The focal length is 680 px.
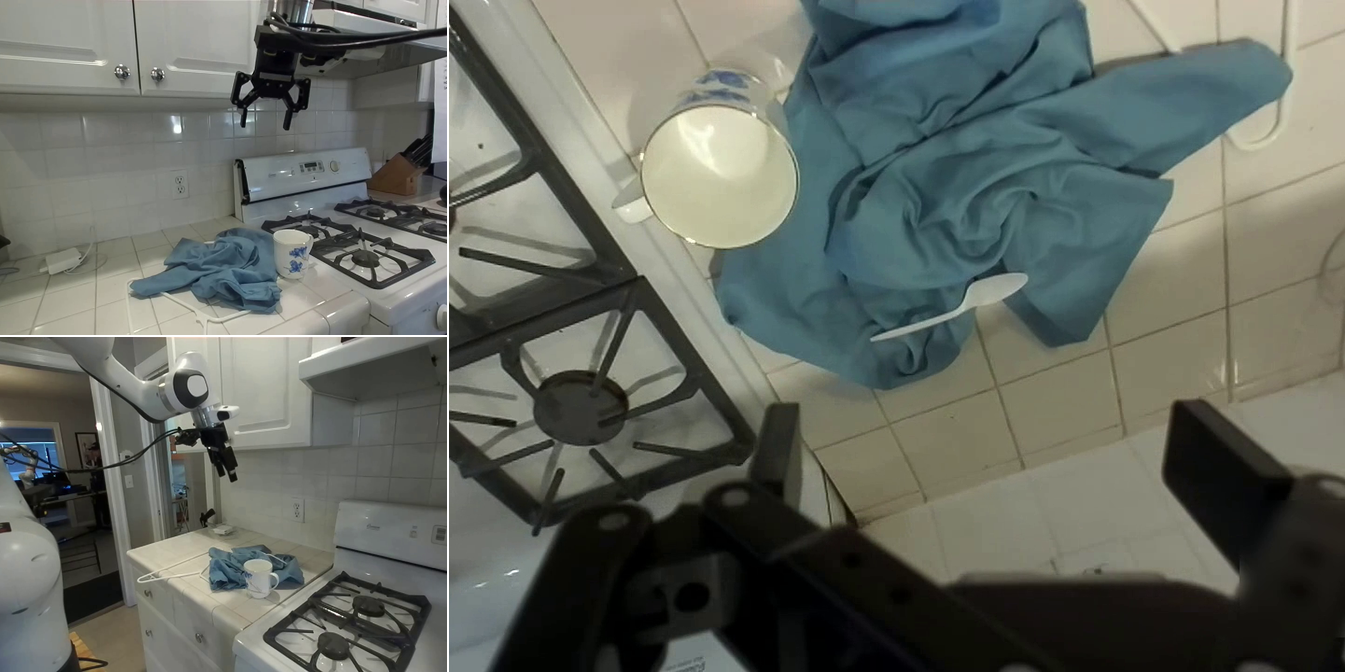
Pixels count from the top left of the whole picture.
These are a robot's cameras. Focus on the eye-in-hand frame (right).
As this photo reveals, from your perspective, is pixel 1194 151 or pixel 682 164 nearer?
pixel 682 164

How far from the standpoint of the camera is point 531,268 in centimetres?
49.4

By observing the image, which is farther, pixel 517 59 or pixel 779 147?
pixel 517 59

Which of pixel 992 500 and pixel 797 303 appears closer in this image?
pixel 797 303

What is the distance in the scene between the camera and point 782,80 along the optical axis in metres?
0.459

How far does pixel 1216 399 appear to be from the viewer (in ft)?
2.425

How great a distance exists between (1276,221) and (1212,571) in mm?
307

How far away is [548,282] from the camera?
1.762ft

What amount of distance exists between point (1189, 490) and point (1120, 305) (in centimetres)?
50.6

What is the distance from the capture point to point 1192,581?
0.613 meters

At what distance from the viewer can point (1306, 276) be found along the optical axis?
2.125 ft

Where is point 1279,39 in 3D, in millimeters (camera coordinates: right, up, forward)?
(269, 209, 501)

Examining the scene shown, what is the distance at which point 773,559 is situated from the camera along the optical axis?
94mm

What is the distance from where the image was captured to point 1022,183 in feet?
1.539

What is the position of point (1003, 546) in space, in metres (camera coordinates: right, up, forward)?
(0.106, -0.212, 0.696)

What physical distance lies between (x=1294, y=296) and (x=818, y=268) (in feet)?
1.483

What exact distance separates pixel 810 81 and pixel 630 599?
41.7 centimetres
